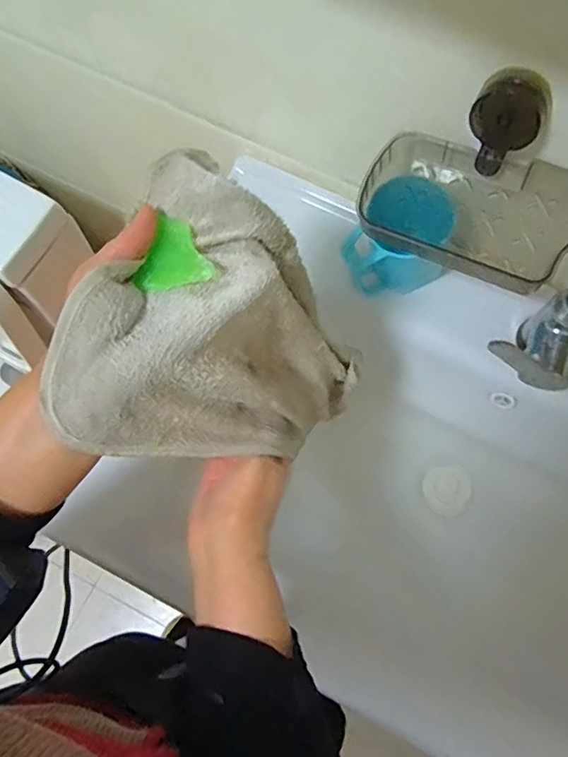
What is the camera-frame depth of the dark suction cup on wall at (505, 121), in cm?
46.8
